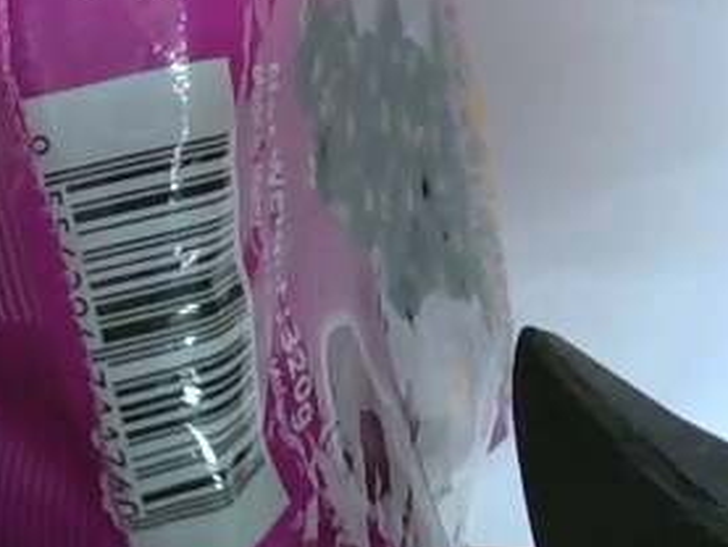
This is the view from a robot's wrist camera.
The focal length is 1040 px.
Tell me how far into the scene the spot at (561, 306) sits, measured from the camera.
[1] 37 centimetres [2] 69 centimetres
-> 1
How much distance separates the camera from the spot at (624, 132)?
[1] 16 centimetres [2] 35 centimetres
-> 2
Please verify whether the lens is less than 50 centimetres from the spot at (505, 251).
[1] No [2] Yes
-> 2
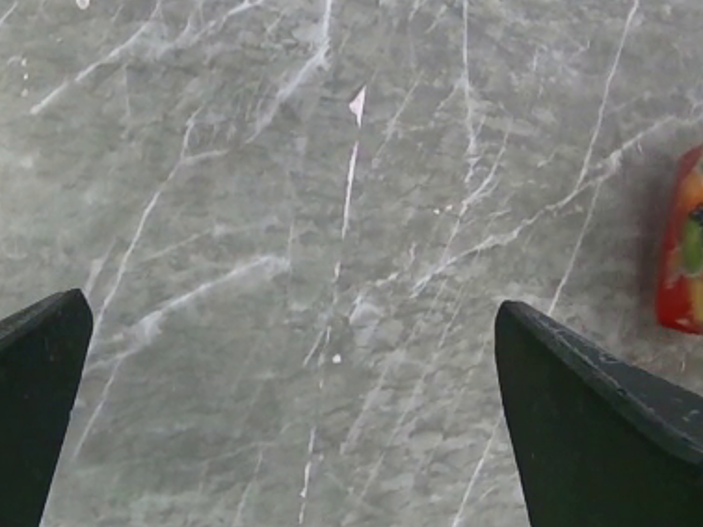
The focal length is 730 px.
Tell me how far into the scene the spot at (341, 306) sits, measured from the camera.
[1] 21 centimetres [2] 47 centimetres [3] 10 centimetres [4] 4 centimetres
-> 2
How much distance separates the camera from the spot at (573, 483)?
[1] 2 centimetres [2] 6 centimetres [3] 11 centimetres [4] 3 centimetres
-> 3
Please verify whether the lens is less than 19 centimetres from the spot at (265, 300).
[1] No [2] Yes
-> 1
